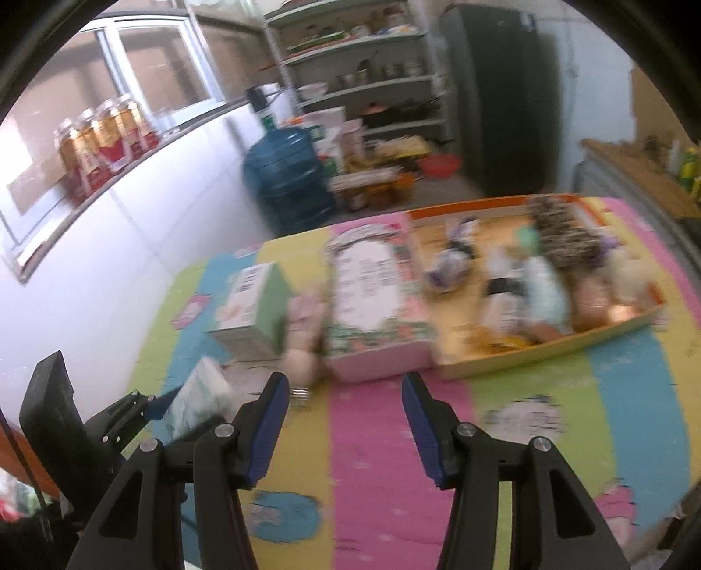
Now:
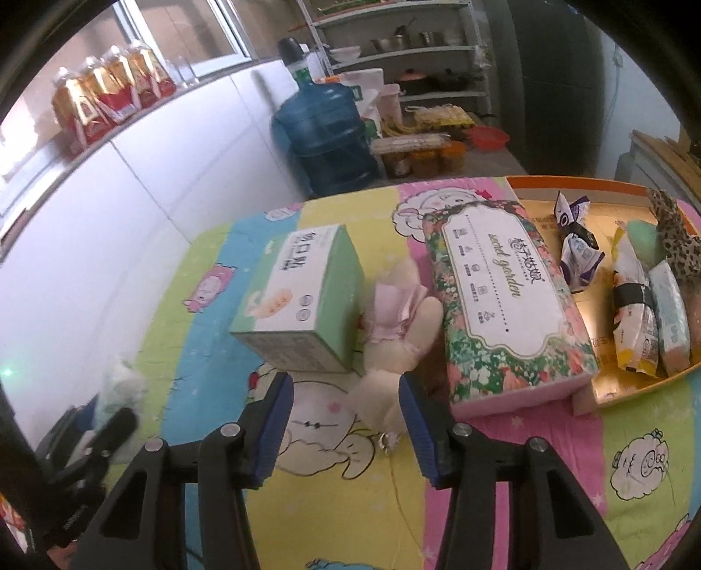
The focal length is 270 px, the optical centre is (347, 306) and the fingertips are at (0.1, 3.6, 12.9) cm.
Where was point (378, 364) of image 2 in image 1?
[290, 345]
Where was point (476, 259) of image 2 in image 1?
[350, 277]
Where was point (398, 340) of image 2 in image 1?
[301, 330]
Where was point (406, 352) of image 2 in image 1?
[306, 337]
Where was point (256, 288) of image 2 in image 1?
[222, 304]
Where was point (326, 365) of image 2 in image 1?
[266, 352]
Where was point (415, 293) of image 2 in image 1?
[311, 301]
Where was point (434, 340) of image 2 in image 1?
[321, 328]
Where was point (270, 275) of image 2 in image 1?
[229, 296]
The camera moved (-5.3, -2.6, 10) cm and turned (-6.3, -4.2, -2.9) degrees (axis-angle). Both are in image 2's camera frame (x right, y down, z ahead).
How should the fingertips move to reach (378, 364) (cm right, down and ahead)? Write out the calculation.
Match in image 1: (290, 345)
Lens distortion: small
Without the rotation = (290, 345) rotated by (6.3, 4.2, 2.9) degrees = (310, 312)
Shift in x = 310 - 378 = -68 px
Pixels from centre = 310 - 347 = -37 px
Depth = (focal length · move right - pixels from centre · move ahead) / shift = (270 · (-5.3) - (-37) · 10) / (-68) = (-1431 - (-370)) / (-68) = -1061 / (-68) = 15.6 cm
Right of the camera = (x - centre x) · depth / focal length = (378 - 347) · 15.6 / 270 = 1.8 cm
Down from the camera = (y - centre y) · depth / focal length = (364 - 306) · 15.6 / 270 = 3.4 cm
Offset = (right, down, depth) - fingertips = (1.8, 3.4, 15.6) - (0.1, 3.6, 12.9) = (1.7, -0.2, 2.7) cm
Between the fingers? no
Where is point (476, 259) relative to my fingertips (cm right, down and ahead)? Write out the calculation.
Match in image 1: (350, 277)
Lens distortion: too large to triangulate
Estimated depth ≈ 14.4 cm
Right of the camera ≈ 7.6 cm
Down from the camera ≈ -2.8 cm
Offset = (right, down, depth) - fingertips = (7.6, -2.8, 14.4) - (0.1, 3.6, 12.9) = (7.5, -6.4, 1.5) cm
Between the fingers? no
